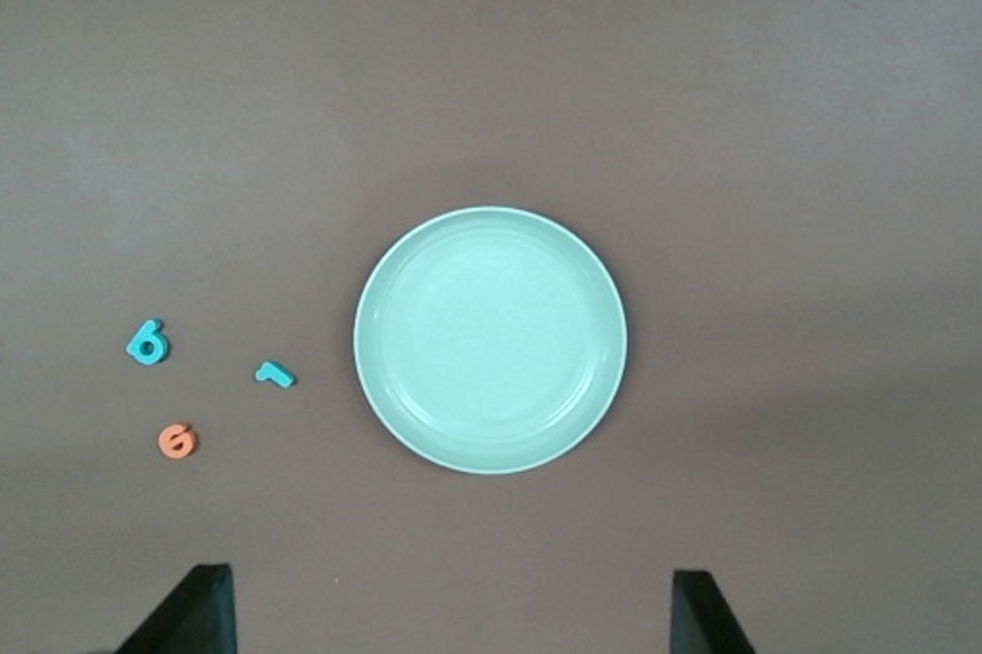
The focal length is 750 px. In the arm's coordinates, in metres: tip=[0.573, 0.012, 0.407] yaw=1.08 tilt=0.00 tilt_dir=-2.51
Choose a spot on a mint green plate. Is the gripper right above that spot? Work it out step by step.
Mint green plate: pixel (490, 340)
Spot straight below the gripper: (492, 331)
Offset right in the picture ≈ -0.002 m
Offset up in the picture ≈ -0.008 m
Picture right, in the arm's axes = (cos(yaw), sin(yaw)) = (cos(1.08), sin(1.08)) = (0.471, 0.882)
Picture up, in the arm's axes = (-sin(yaw), cos(yaw)) = (-0.882, 0.471)
Move = offset right × picture right + offset up × picture up = -0.002 × (0.471, 0.882) + (-0.008) × (-0.882, 0.471) = (0.006, -0.006) m
Target = tip + move = (0.573, 0.012) + (0.006, -0.006) = (0.579, 0.006) m
Distance to move = √(0.006² + (-0.006)²) = 0.008 m
Lined up (within 0.02 m)? 0.008 < 0.02, so yes
